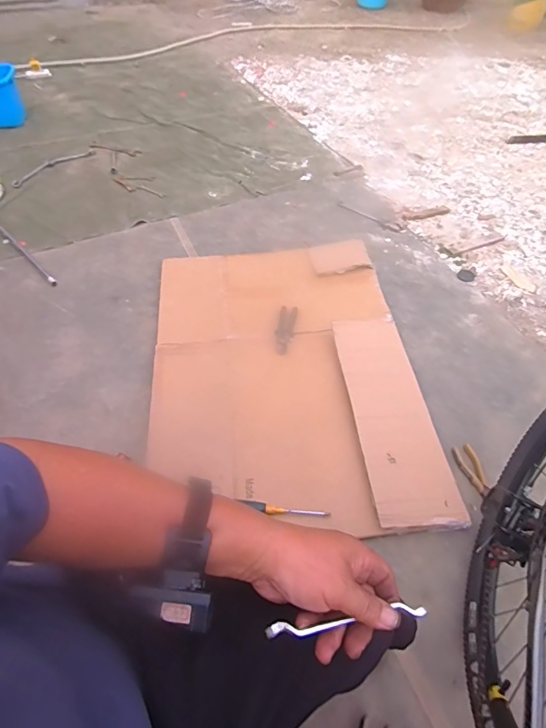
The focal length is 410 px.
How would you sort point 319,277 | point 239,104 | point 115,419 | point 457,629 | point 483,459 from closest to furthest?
point 457,629 < point 483,459 < point 115,419 < point 319,277 < point 239,104

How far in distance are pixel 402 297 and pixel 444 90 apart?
167.6 cm

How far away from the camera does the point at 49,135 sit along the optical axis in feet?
6.344

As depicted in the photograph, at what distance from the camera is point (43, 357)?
3.767 ft

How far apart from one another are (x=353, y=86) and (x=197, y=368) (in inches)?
82.80

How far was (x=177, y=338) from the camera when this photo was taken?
115.6 cm

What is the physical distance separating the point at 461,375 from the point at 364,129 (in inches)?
57.99

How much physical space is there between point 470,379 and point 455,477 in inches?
12.07

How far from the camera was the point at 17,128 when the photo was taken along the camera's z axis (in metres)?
1.988

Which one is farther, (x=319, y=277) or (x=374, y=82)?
(x=374, y=82)

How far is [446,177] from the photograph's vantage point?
1.791 metres

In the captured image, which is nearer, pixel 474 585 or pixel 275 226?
pixel 474 585

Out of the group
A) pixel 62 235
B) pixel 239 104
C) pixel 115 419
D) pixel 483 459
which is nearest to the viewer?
pixel 483 459

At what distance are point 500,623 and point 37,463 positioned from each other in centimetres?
79.3

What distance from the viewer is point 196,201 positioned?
1.607 meters

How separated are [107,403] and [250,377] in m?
0.382

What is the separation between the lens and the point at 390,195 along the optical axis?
5.446ft

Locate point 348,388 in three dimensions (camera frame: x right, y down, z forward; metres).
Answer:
(0.189, 0.062, 1.019)

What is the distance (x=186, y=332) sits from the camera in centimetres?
117.2

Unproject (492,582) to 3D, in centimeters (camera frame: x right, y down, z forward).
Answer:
(41.5, 41.3, 76.8)

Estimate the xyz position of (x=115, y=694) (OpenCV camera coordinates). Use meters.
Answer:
(-0.110, 0.230, 0.283)

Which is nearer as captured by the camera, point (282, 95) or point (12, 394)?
point (12, 394)

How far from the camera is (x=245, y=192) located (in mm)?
1668
